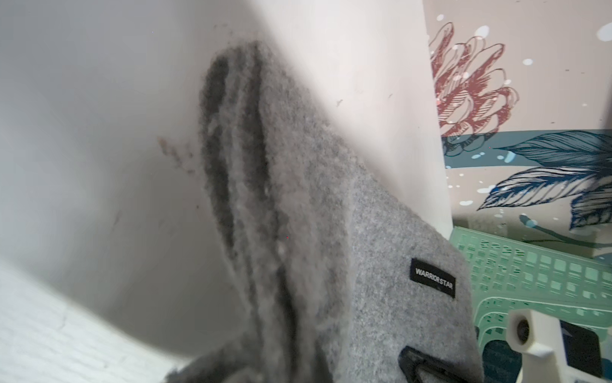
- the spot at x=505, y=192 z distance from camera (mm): 614
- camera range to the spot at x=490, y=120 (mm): 516
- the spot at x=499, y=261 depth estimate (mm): 607
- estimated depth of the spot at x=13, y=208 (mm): 113
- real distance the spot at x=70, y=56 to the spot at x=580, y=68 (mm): 609
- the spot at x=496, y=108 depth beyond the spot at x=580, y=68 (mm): 94
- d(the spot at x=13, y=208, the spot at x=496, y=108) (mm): 645
